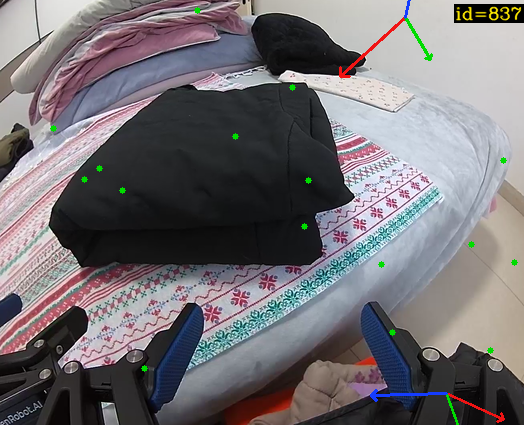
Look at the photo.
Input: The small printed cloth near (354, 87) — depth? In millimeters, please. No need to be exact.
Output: 564 mm from the camera.
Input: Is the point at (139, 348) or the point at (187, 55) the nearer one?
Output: Going with the point at (139, 348).
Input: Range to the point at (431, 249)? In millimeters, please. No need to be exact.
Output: Close to 285 mm.
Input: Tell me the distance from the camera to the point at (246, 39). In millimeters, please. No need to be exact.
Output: Roughly 720 mm from the viewpoint.
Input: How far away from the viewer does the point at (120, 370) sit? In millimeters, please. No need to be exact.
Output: Close to 61 mm.
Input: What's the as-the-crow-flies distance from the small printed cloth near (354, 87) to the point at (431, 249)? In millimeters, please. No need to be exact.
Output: About 479 mm, straight-line.
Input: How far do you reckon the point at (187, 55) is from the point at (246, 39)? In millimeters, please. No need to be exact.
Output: About 210 mm, straight-line.
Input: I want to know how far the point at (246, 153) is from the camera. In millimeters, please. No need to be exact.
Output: Around 189 mm.
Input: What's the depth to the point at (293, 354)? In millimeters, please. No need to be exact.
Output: I'd say 201 mm.
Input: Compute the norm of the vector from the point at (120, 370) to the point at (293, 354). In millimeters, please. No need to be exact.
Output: Looks like 180 mm.
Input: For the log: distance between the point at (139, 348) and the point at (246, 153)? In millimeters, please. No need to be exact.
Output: 193 mm or so.
